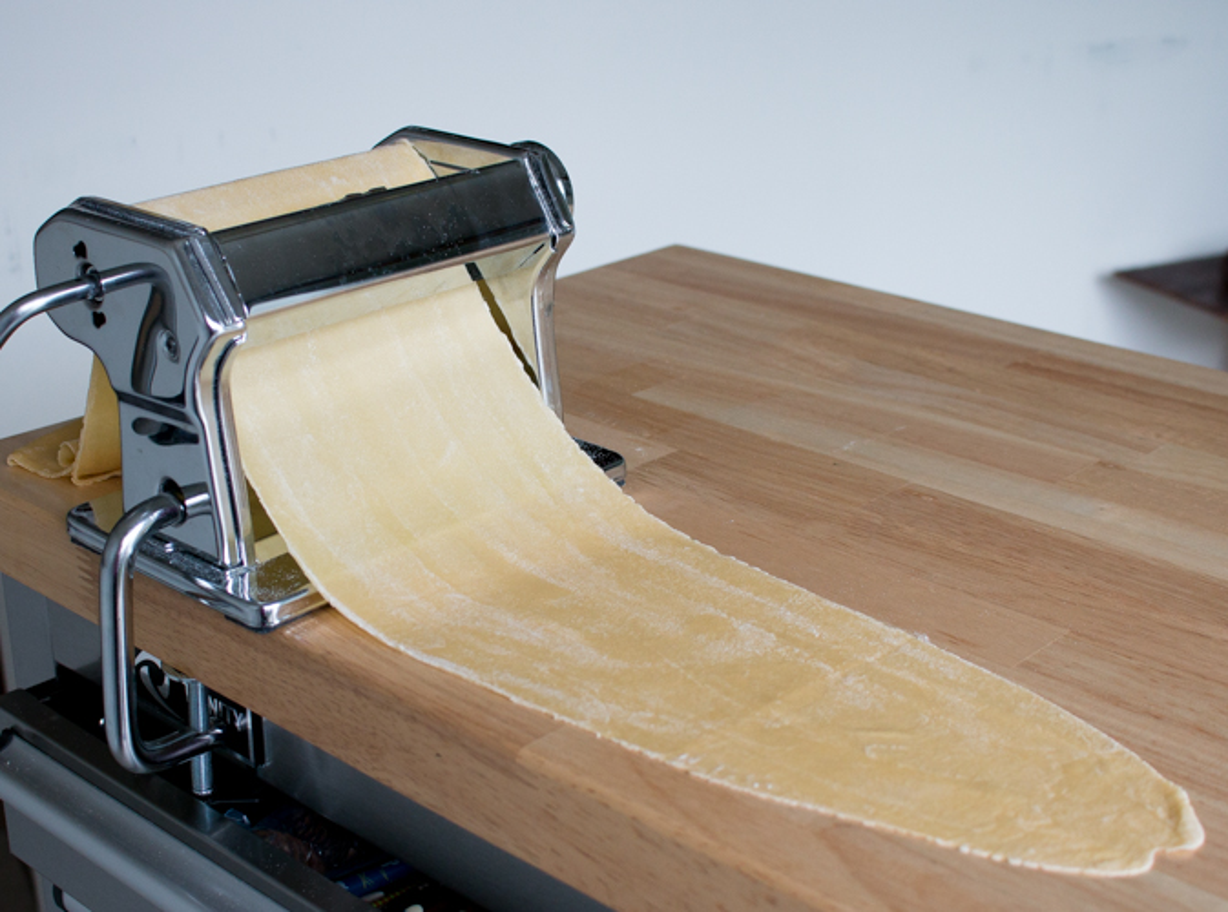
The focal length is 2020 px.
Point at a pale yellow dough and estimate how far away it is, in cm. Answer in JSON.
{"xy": [648, 608], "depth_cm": 65.8}
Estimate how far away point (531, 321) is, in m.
0.754
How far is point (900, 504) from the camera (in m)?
0.755
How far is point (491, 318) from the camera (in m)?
0.748
